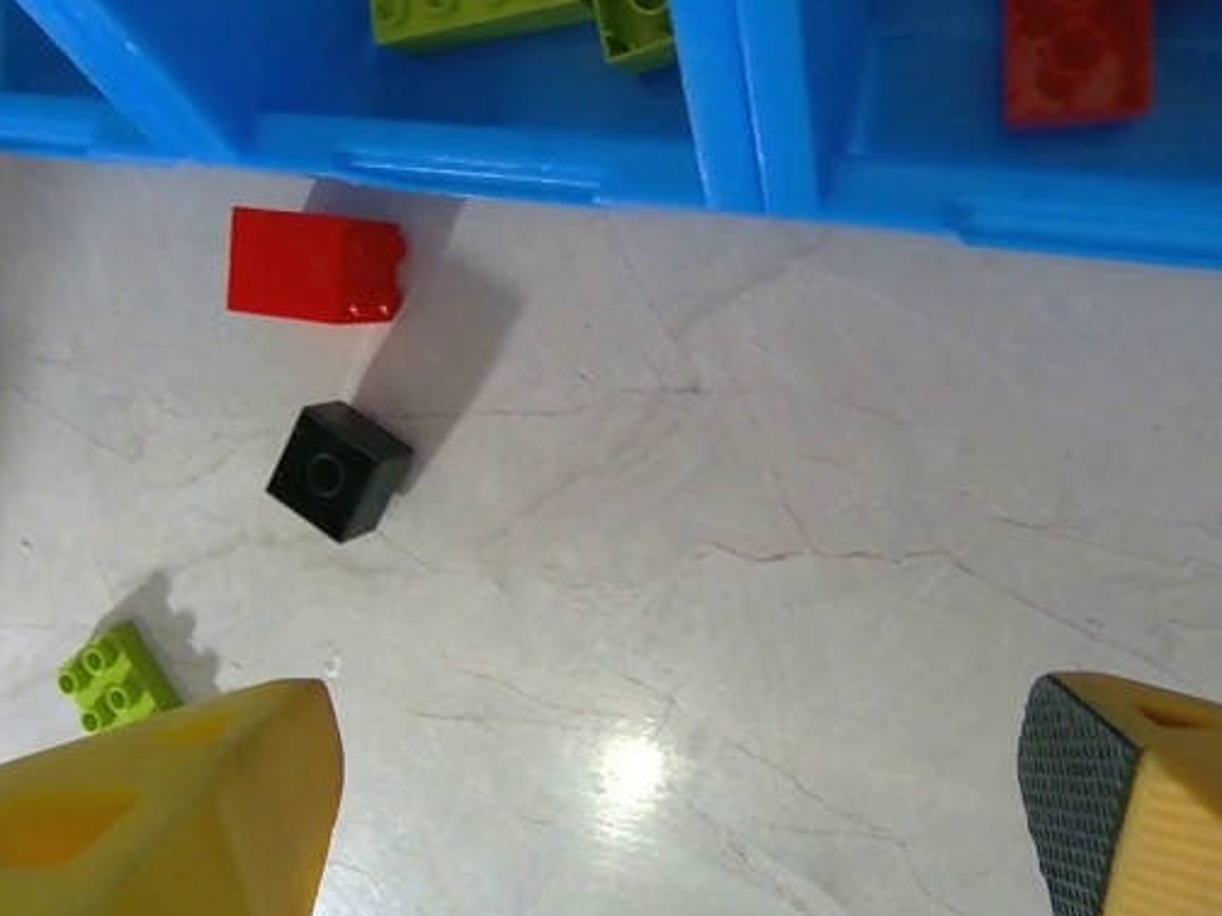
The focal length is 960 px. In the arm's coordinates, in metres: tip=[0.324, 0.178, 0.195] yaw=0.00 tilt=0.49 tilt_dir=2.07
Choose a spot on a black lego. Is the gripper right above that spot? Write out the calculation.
Black lego: pixel (341, 470)
Where the gripper would land: (841, 474)
Gap right in the image ≈ -0.148 m
Gap up in the image ≈ 0.000 m
Image right, in the arm's axes = (cos(yaw), sin(yaw)) = (cos(0.00), sin(0.00)) = (1.000, 0.000)
Image up, in the arm's axes = (-sin(yaw), cos(yaw)) = (0.000, 1.000)
Move = gap right × image right + gap up × image up = -0.148 × (1.000, 0.000) + 0.000 × (0.000, 1.000) = (-0.148, 0.000) m
Goal = tip + move = (0.324, 0.178) + (-0.148, 0.000) = (0.176, 0.178) m
Length of the move = √((-0.148)² + 0.000²) = 0.148 m
Lined up (within 0.02 m)? 0.148 ≥ 0.02, so no
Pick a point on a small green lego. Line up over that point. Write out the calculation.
Small green lego: pixel (117, 676)
Where the gripper would land: (841, 474)
Gap right in the image ≈ -0.254 m
Gap up in the image ≈ -0.078 m
Image right, in the arm's axes = (cos(yaw), sin(yaw)) = (cos(0.00), sin(0.00)) = (1.000, 0.000)
Image up, in the arm's axes = (-sin(yaw), cos(yaw)) = (0.000, 1.000)
Move = gap right × image right + gap up × image up = -0.254 × (1.000, 0.000) + (-0.078) × (0.000, 1.000) = (-0.254, -0.078) m
Goal = tip + move = (0.324, 0.178) + (-0.254, -0.078) = (0.070, 0.100) m
Length of the move = √((-0.254)² + (-0.078)²) = 0.266 m
Lined up already (within 0.02 m)? 0.266 ≥ 0.02, so no
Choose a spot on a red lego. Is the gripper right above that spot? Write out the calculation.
Red lego: pixel (317, 263)
Where the gripper would land: (841, 474)
Gap right in the image ≈ -0.147 m
Gap up in the image ≈ 0.062 m
Image right, in the arm's axes = (cos(yaw), sin(yaw)) = (cos(0.00), sin(0.00)) = (1.000, 0.000)
Image up, in the arm's axes = (-sin(yaw), cos(yaw)) = (0.000, 1.000)
Move = gap right × image right + gap up × image up = -0.147 × (1.000, 0.000) + 0.062 × (0.000, 1.000) = (-0.147, 0.062) m
Goal = tip + move = (0.324, 0.178) + (-0.147, 0.062) = (0.177, 0.240) m
Length of the move = √((-0.147)² + 0.062²) = 0.160 m
Lined up (within 0.02 m)? 0.160 ≥ 0.02, so no
